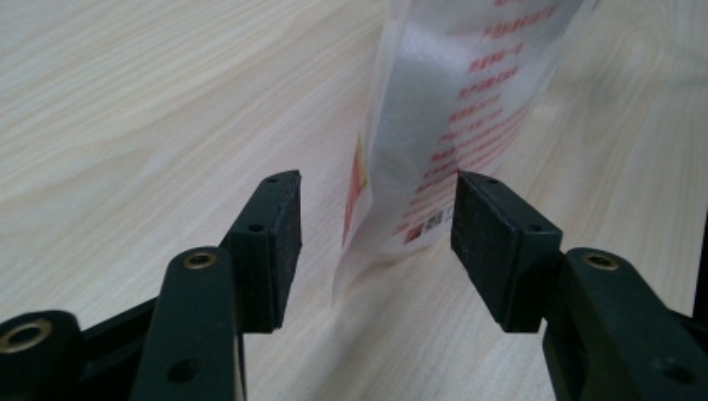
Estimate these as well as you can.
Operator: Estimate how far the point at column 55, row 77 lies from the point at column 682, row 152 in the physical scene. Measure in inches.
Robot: Roughly 14.1 inches.
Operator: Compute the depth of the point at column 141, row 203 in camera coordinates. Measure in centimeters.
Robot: The depth is 15.6 centimeters.
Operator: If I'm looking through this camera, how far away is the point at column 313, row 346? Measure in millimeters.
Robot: Somewhere near 129 millimeters.
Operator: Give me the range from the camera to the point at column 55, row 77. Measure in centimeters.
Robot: 19.6 centimeters or so.
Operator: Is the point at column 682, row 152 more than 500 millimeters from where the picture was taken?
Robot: Nope
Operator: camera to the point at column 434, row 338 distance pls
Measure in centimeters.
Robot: Somewhere near 13.5 centimeters.
